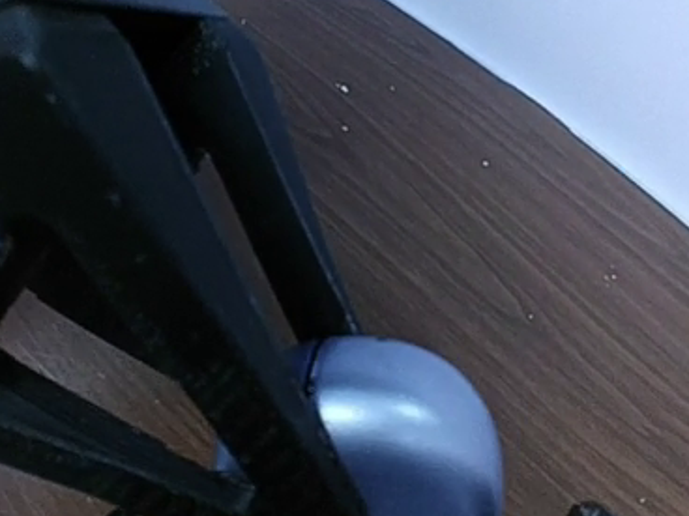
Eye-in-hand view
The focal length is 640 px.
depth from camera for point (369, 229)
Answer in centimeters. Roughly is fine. About 44 centimeters.
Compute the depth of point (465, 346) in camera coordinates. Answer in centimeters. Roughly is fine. 40 centimeters, roughly.
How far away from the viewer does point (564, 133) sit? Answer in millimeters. Close to 596 millimeters.
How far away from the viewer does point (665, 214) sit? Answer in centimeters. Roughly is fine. Around 56 centimeters.
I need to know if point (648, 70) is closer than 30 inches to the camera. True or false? True
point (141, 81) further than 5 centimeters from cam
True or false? True
